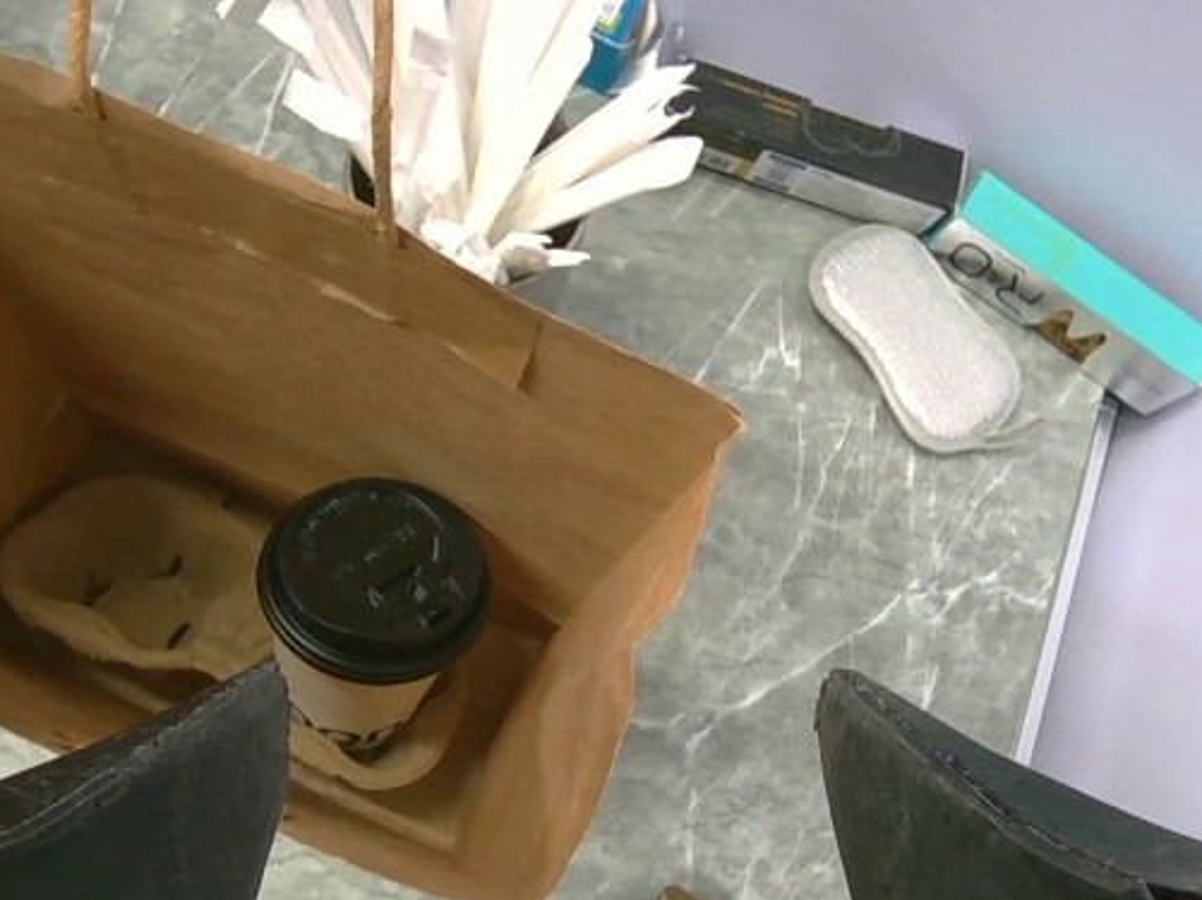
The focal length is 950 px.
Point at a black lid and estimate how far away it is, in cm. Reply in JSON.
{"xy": [370, 574], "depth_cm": 35.7}
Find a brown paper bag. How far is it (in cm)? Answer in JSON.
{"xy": [56, 282], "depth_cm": 32.1}
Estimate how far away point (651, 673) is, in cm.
52.3
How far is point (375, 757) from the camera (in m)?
0.446
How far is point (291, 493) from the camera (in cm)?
44.7
